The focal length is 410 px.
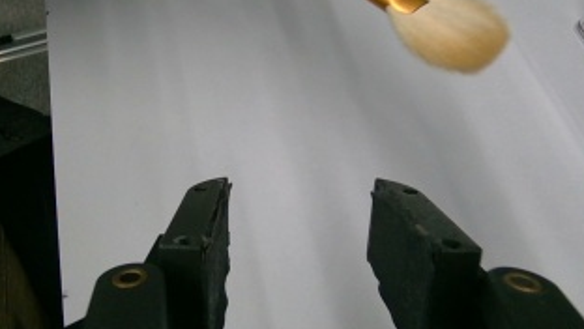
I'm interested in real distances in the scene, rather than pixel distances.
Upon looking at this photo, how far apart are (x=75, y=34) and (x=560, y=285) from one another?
315 mm

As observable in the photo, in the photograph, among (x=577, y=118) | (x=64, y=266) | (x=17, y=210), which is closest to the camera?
(x=64, y=266)

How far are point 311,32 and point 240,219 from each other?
13.0cm

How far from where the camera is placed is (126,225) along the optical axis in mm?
210

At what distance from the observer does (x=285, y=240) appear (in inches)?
8.05

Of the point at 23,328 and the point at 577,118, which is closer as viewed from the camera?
the point at 577,118

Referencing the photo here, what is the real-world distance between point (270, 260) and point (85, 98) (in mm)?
156

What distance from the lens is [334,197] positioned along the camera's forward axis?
214 mm

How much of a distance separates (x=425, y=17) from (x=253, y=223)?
13.8 cm

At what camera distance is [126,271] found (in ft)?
0.219

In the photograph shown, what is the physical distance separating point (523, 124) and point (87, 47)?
269 mm

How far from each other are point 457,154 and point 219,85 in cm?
14.0

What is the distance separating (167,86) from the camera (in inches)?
9.80

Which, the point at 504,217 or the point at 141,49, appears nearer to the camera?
the point at 504,217

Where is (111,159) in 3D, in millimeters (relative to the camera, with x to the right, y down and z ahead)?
(-104, -3, 228)

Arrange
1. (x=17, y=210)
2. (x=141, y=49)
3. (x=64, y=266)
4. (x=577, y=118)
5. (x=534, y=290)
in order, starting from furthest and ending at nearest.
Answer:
1. (x=17, y=210)
2. (x=141, y=49)
3. (x=577, y=118)
4. (x=64, y=266)
5. (x=534, y=290)

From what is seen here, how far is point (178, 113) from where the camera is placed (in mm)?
240

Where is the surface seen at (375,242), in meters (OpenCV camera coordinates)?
(0.019, 0.018, 0.094)

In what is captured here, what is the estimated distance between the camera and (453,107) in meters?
0.235

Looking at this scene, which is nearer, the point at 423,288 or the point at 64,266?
the point at 423,288

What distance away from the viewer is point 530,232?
202 mm

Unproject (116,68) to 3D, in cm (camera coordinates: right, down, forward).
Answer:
(-11.3, -6.2, 25.6)

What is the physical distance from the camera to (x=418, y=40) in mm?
97
